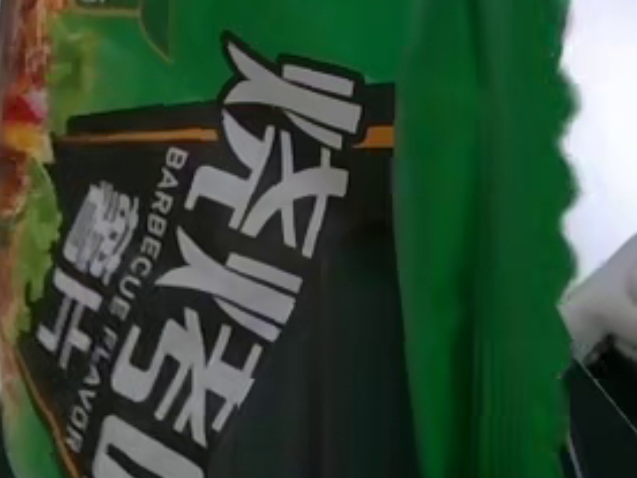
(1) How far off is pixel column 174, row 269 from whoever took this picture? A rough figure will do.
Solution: 12 cm
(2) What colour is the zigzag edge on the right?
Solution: Green
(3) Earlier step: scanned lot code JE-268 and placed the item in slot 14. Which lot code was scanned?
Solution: The scanned lot code was JE-268.
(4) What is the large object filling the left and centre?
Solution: A food packet
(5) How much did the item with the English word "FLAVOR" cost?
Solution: I can't tell its cost from the photo.
